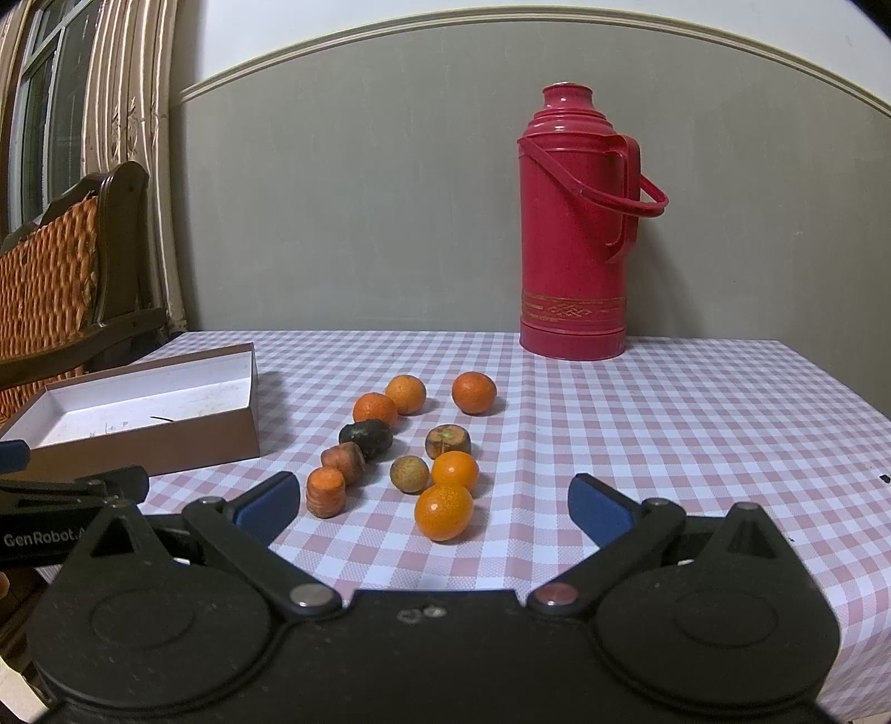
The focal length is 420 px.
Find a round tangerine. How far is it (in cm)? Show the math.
Location: (444, 509)
Edges: (414, 513), (471, 513)
Size in pixels = 471 - 414 = 57 px
Actual size ≈ 3.3 cm
Distance from the camera = focal length * actual size / size in pixels = 420 * 3.3 / 57 = 24.3 cm
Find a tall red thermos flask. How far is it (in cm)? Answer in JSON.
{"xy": [586, 217], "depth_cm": 44.7}
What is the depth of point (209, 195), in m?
0.709
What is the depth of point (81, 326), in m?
0.606
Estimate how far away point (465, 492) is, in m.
0.235
